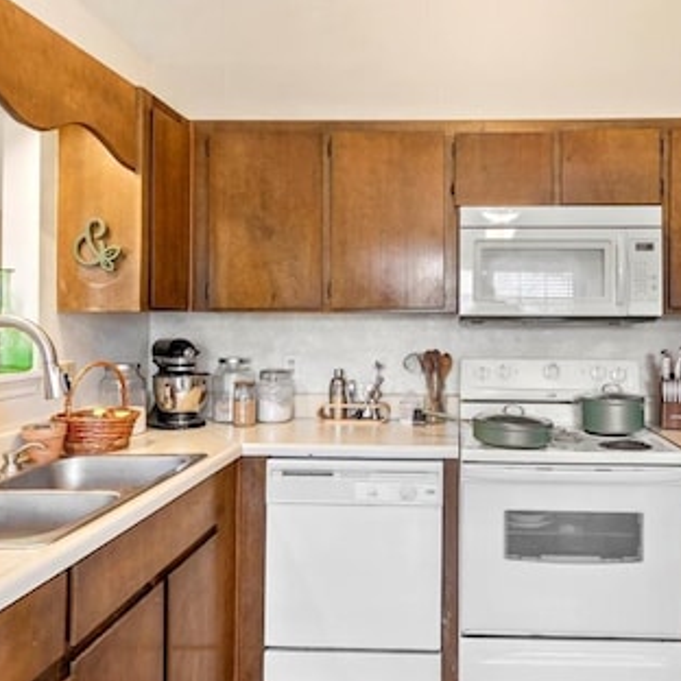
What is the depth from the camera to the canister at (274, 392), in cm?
279.9
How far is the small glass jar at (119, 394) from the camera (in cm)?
266.6
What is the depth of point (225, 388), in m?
2.83
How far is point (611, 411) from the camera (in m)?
2.61
